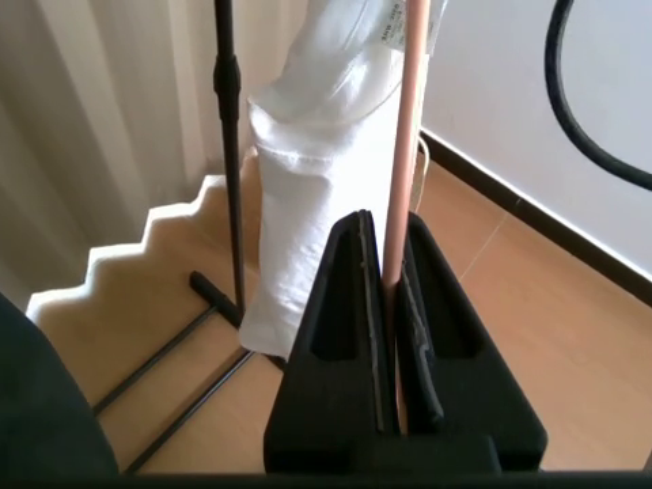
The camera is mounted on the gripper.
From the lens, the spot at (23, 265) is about 101.2 cm away.
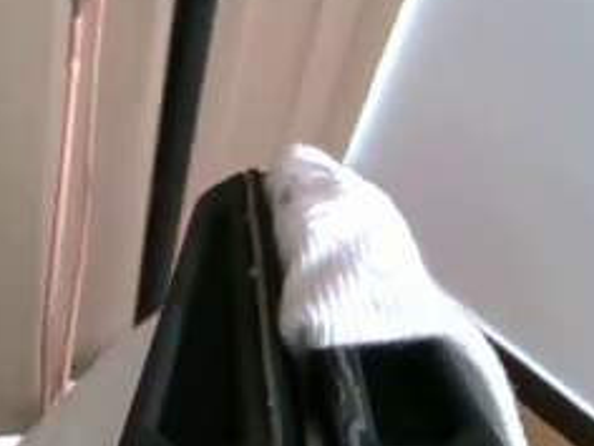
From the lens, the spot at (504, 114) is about 144.0 cm away.
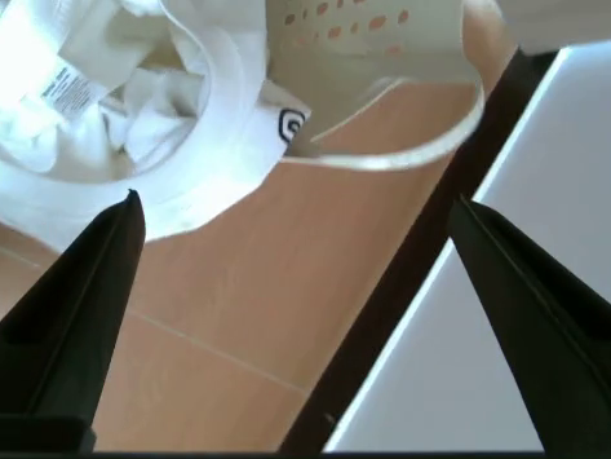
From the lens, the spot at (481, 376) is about 60.1 cm away.
